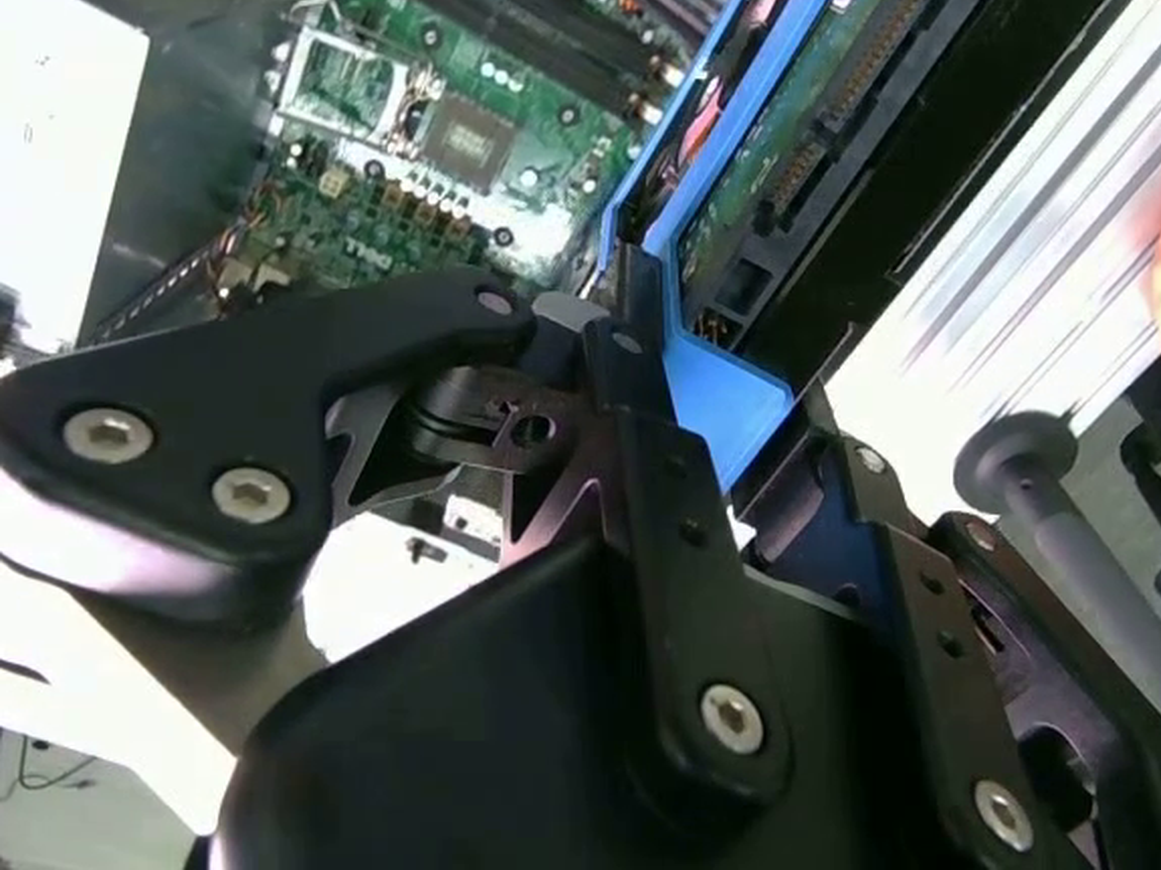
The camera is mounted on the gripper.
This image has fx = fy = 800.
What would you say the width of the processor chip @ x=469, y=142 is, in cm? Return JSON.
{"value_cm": 4.0}
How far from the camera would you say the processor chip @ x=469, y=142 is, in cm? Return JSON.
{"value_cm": 40.8}
